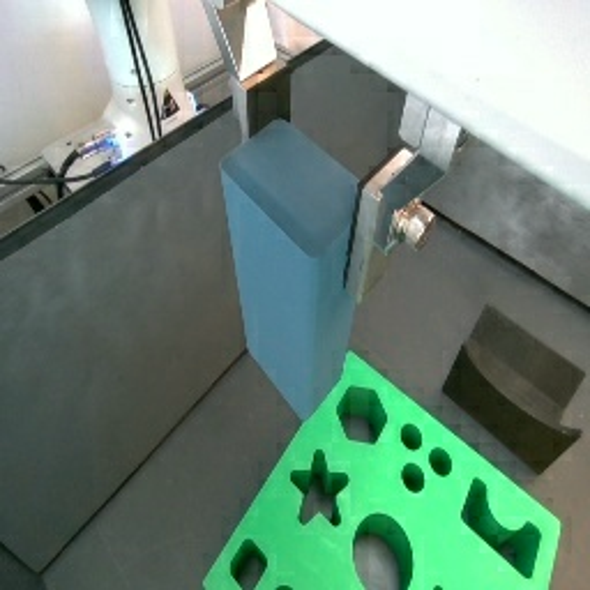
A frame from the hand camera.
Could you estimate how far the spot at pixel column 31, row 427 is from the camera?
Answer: 34.5 centimetres
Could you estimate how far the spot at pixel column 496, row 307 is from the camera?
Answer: 50.9 centimetres
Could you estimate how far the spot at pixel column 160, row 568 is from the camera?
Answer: 35.1 centimetres
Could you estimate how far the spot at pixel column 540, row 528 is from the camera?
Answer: 32.0 centimetres
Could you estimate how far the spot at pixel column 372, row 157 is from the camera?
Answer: 59.8 centimetres
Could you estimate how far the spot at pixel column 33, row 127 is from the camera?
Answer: 71.4 centimetres
